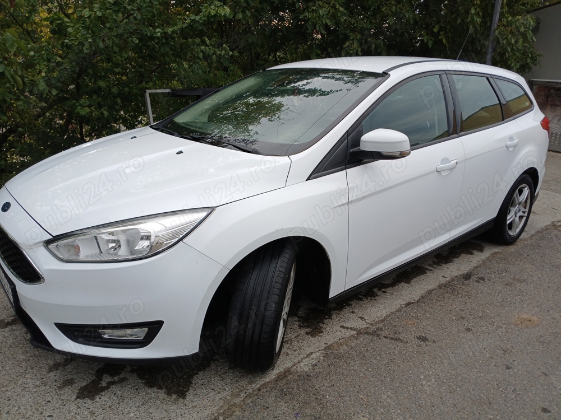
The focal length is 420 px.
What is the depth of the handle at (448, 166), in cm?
252.2
